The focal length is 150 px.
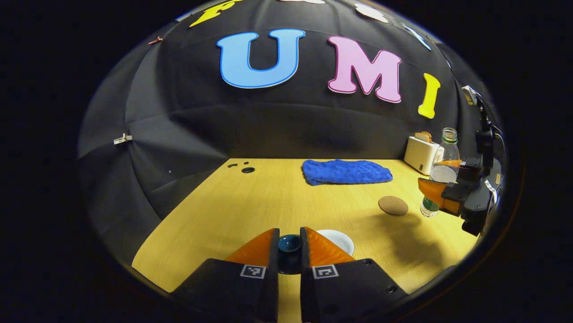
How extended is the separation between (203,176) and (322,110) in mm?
659

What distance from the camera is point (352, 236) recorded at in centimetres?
22.8

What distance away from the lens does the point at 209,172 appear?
64.7cm

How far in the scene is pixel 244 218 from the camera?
28.9cm

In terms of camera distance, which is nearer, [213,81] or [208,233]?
[208,233]

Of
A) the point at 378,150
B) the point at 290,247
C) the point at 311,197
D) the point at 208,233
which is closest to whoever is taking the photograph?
the point at 290,247

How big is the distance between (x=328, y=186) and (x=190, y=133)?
0.624 meters

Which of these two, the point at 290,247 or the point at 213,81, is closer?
the point at 290,247

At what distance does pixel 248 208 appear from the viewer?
0.326 meters

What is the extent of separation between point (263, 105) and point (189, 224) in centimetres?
49.7

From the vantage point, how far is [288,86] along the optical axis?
0.448 meters

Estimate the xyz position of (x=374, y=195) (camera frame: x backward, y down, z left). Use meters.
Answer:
(-0.356, 0.109, -0.264)

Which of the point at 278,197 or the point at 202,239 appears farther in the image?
the point at 278,197

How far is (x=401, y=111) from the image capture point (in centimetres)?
45.9

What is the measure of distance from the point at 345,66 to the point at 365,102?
186 millimetres

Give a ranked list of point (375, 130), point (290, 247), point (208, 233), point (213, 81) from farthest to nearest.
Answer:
1. point (375, 130)
2. point (213, 81)
3. point (208, 233)
4. point (290, 247)

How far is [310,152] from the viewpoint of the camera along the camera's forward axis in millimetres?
616

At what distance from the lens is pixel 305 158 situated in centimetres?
63.3

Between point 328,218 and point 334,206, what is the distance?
0.053 meters

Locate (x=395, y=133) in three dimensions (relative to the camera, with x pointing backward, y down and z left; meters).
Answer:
(-0.527, -0.163, -0.528)

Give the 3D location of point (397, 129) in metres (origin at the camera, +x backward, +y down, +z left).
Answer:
(-0.512, -0.186, -0.532)

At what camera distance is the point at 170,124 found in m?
0.457

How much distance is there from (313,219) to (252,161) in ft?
1.482
